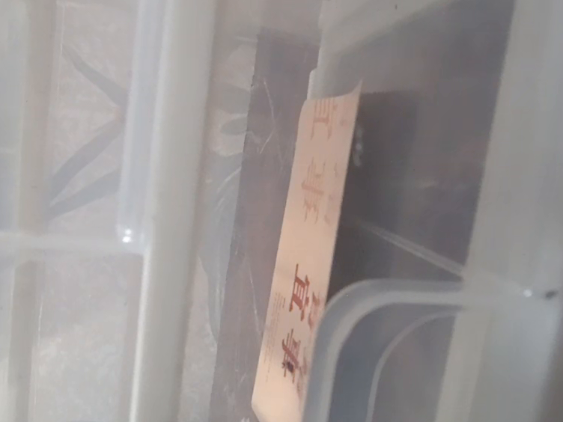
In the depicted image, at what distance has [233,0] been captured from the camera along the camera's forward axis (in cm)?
6.9

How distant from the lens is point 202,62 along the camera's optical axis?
6.8 centimetres

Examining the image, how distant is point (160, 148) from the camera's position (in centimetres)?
6.8

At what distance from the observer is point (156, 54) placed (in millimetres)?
69

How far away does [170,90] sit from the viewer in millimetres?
67

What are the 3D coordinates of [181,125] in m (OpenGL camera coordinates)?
(-0.014, 0.011, -0.068)

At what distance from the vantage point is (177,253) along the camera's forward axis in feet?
0.230

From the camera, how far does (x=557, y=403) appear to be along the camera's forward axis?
0.301 ft

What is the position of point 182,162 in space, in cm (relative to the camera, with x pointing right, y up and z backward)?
(-1.4, 0.6, -6.9)

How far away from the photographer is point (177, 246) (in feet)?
0.230

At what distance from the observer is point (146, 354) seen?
0.235 ft
